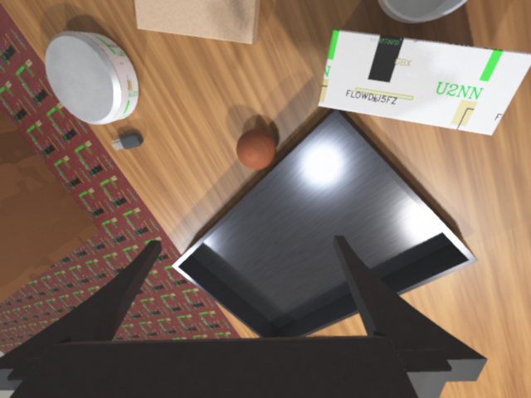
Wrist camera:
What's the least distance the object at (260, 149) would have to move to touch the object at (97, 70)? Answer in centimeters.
12.3 cm.
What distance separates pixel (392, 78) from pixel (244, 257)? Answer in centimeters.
26.9 cm.
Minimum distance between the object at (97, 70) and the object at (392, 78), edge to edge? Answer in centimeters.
19.2 cm.
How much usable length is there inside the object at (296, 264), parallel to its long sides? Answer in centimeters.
27.3 cm.
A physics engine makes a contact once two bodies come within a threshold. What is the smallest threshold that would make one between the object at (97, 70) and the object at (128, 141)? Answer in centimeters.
1.8 cm.
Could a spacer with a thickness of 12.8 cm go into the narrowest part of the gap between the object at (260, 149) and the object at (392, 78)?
No.
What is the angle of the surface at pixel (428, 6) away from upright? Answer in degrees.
89°.
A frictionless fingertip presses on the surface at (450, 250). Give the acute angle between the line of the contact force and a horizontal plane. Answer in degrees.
1°.
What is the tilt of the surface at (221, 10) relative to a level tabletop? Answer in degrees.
0°.
